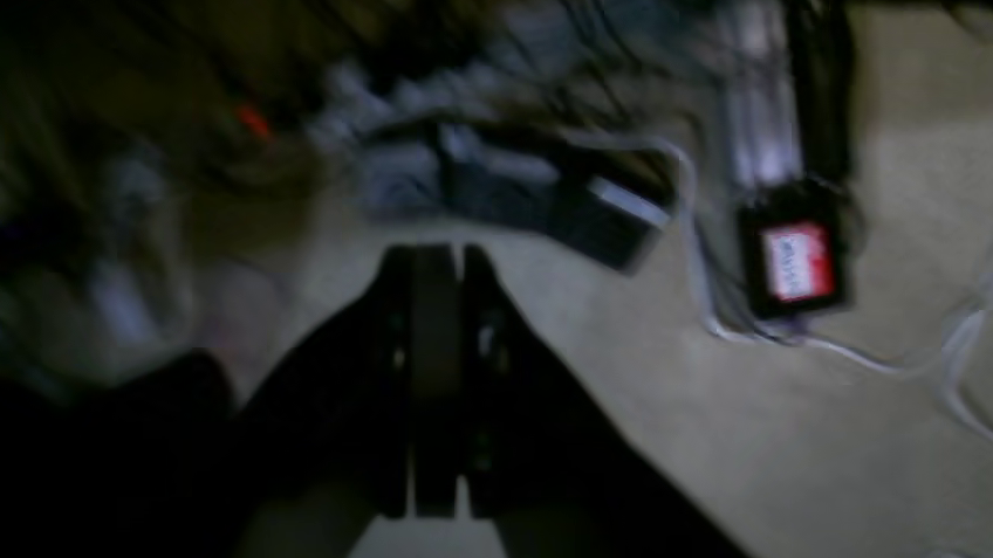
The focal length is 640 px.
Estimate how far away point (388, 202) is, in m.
0.78
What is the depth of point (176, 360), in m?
0.86
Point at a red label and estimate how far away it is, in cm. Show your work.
Location: (794, 262)
Edges: (791, 223), (803, 300)
Size in the image = sqrt((803 - 791)^2 + (300 - 223)^2) = 78 px
Actual size ≈ 8.4 cm
Distance from the camera = focal length * actual size / size in the image = 640 * 8.4 / 78 = 68.9 cm
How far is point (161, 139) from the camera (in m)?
0.73
